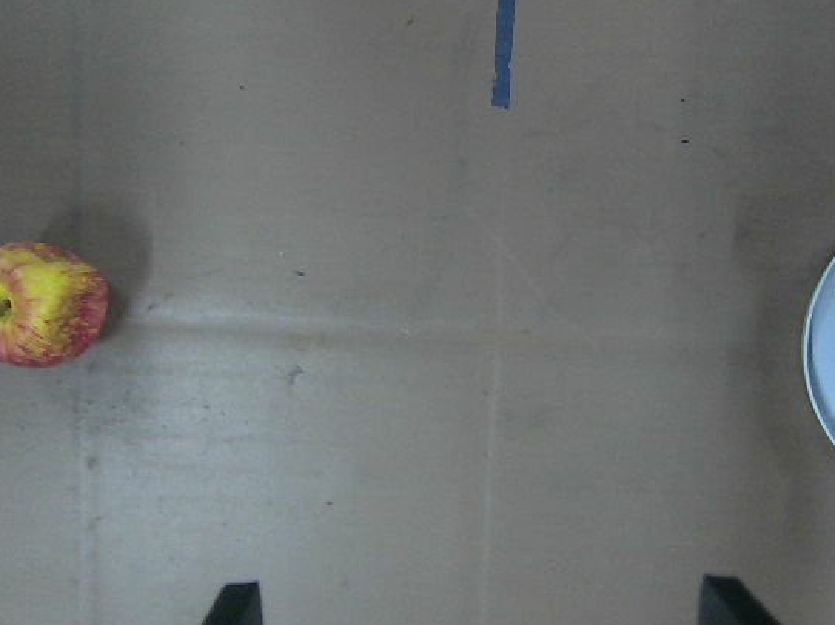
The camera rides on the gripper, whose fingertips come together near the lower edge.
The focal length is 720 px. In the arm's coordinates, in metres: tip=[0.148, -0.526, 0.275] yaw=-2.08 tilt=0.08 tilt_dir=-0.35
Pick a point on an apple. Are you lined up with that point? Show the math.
Apple: at (28, 304)
Going straight down, the gripper lands at: (454, 426)
Offset right in the image ≈ -0.218 m
Offset up in the image ≈ 0.078 m
Image right, in the arm's axes = (cos(yaw), sin(yaw)) = (cos(-2.08), sin(-2.08)) = (-0.487, -0.873)
Image up, in the arm's axes = (-sin(yaw), cos(yaw)) = (0.873, -0.487)
Move = offset right × image right + offset up × image up = -0.218 × (-0.487, -0.873) + 0.078 × (0.873, -0.487) = (0.174, 0.152) m
Target = tip + move = (0.148, -0.526) + (0.174, 0.152) = (0.322, -0.374) m
Distance to move = √(0.174² + 0.152²) = 0.231 m
Lined up (within 0.02 m)? 0.231 ≥ 0.02, so no
